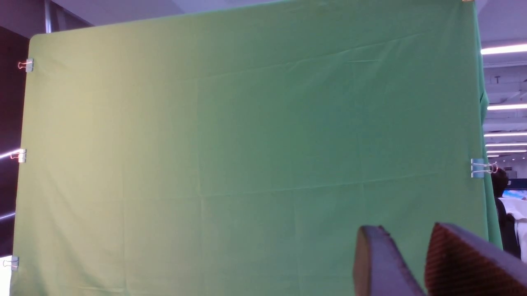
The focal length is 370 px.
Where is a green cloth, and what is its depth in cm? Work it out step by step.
Pixel: (247, 144)
Opposite edges: (23, 148), (485, 148)
Size in the image = 485 - 23 = 462 px
True size ≈ 88.8 cm
Distance = focal length · true size / size in the image = 370 · 88.8 / 462 = 71.1 cm
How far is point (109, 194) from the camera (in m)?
0.74
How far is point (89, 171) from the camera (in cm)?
75.9
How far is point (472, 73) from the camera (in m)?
0.58
